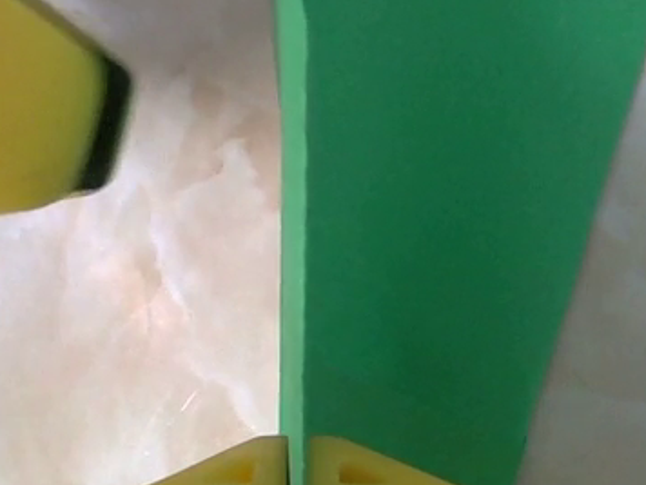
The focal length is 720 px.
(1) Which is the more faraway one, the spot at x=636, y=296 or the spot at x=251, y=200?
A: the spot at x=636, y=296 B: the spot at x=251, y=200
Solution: B
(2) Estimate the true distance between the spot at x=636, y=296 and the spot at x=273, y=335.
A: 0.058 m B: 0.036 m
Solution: A
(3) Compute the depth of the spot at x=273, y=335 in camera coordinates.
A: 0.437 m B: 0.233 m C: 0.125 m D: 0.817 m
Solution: C
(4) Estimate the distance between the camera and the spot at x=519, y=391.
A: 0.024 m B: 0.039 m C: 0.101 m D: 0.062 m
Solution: C
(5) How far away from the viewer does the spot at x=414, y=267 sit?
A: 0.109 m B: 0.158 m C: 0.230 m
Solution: A
